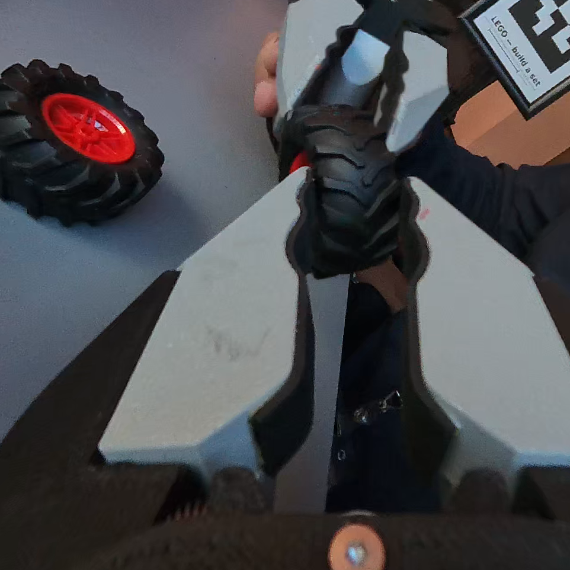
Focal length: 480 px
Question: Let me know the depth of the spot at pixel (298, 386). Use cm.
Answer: approximately 7.6 cm

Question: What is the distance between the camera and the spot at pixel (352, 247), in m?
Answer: approximately 0.135 m

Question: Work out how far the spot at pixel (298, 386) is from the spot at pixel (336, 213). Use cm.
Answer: approximately 6.5 cm

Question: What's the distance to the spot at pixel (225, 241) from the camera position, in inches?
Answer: approximately 4.1 in

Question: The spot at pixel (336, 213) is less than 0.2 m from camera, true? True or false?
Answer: true

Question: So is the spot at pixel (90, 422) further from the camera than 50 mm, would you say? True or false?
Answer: true

